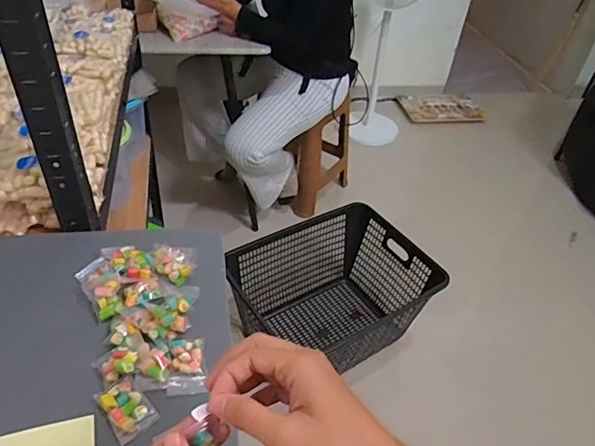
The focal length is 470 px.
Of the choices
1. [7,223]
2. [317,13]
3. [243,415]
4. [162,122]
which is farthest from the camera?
[162,122]

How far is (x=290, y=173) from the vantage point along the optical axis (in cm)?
200.8

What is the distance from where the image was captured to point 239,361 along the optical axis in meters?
0.293

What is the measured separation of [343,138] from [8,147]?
1661 mm

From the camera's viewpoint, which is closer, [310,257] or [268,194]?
[310,257]

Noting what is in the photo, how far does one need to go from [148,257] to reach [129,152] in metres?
0.841

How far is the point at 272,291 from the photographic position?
1.722 m

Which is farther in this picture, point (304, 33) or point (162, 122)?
point (162, 122)

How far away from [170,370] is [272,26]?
1.480 metres

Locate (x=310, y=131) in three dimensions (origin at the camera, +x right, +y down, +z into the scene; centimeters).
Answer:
(5.2, -37.2, 190.8)

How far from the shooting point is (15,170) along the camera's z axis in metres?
0.605

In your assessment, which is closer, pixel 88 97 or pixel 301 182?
pixel 88 97

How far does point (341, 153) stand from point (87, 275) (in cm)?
179.3

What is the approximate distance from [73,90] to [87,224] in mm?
294

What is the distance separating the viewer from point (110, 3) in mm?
1572

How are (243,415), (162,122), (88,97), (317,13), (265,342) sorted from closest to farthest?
(243,415) < (265,342) < (88,97) < (317,13) < (162,122)

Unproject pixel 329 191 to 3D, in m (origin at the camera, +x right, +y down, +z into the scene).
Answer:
(0.166, -0.162, 2.411)

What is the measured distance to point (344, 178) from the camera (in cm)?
235.9

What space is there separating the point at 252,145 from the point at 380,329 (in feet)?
2.486

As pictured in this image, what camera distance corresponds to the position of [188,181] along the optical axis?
2.253 m

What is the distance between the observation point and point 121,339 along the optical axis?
0.468 m

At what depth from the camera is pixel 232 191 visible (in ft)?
7.422

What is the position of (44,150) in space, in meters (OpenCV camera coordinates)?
(-0.287, -0.082, 0.534)
